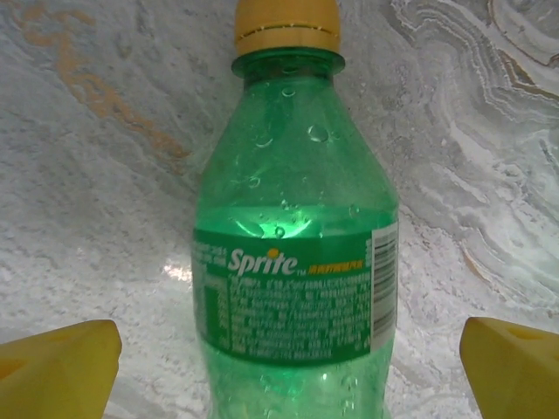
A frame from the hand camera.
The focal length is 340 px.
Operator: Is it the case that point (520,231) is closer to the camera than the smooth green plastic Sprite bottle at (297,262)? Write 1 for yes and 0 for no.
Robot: 0
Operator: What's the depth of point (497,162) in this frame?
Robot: 14.2 cm
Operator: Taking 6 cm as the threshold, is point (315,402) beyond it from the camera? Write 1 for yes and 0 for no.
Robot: 1
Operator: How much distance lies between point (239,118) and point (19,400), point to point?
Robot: 7.7 cm
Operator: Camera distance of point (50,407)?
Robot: 6.8 cm
